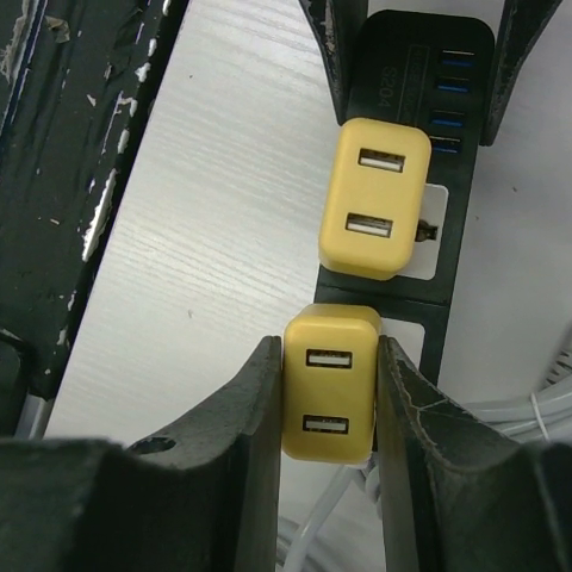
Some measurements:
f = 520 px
How long do you think the yellow plug near (381,154) is?
A) 0.042 m
B) 0.080 m
C) 0.022 m
D) 0.151 m

A) 0.042 m

Looking at the picture, what's the actual width of the yellow plug near (381,154)?
A) 0.025 m
B) 0.014 m
C) 0.008 m
D) 0.004 m

A) 0.025 m

